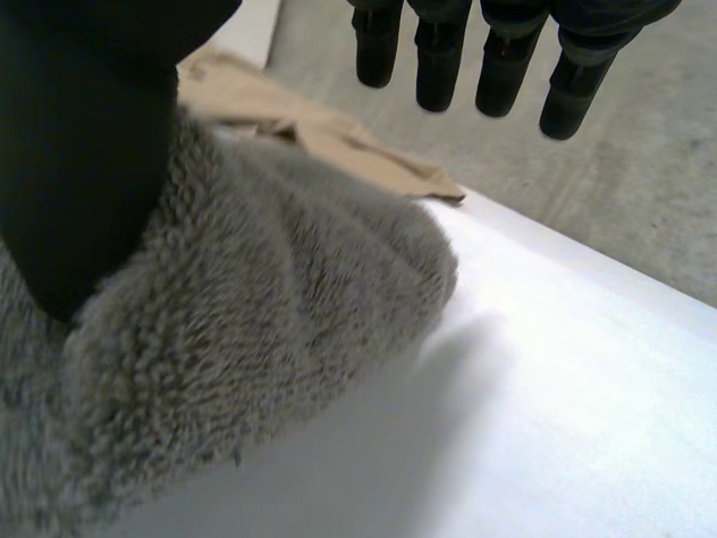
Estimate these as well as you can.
Question: I'm trying to tell which is farther from the camera, point column 471, row 336 or point column 416, row 188.
Answer: point column 416, row 188

Question: Quick one: depth of point column 437, row 395?
Answer: 17.1 centimeters

Question: Next, the distance between point column 447, row 417 and point column 437, row 395.
Answer: 1.0 centimeters

Question: what's the real distance point column 440, row 356 to point column 449, row 186
Answer: 36.1 centimeters

Question: From the camera, how far is point column 447, row 417?
Answer: 16.3 centimeters

Question: hey which is further back, point column 440, row 356 or point column 449, row 186
Answer: point column 449, row 186

Question: Next, the distance between point column 471, row 336 and point column 471, row 103.
Answer: 50.0 centimeters

Question: For this image, determine the depth of point column 471, row 103.
Answer: 63.0 centimeters

